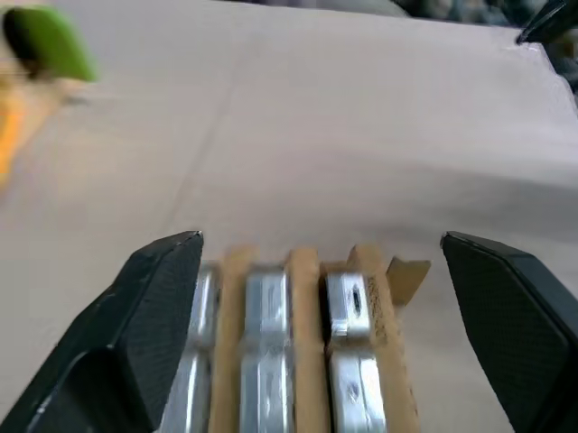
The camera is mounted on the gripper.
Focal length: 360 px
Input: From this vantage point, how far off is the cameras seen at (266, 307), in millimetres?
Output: around 200 mm
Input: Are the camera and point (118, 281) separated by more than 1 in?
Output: yes
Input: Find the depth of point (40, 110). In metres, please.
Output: around 0.359 m
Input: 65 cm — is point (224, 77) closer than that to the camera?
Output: yes
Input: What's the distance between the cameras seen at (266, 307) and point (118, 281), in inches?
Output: around 5.5 in
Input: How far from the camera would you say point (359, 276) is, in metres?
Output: around 0.217 m
